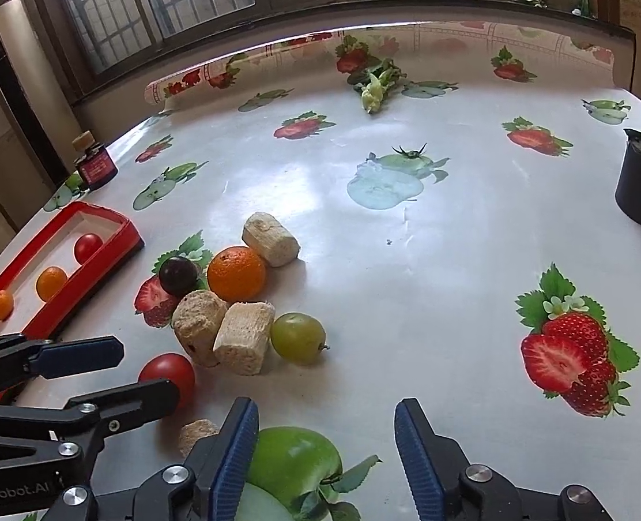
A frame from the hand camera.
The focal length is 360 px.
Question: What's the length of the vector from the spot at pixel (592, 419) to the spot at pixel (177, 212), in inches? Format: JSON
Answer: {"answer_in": 14.3}

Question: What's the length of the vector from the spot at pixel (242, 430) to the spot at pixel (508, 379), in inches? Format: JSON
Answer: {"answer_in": 4.9}

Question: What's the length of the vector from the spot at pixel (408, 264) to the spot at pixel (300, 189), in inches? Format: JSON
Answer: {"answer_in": 5.1}

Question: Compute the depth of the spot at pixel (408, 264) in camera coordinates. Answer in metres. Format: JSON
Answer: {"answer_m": 0.213}

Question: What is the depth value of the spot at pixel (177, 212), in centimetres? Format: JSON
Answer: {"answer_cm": 32.9}

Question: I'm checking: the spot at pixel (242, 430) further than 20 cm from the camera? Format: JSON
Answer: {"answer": false}

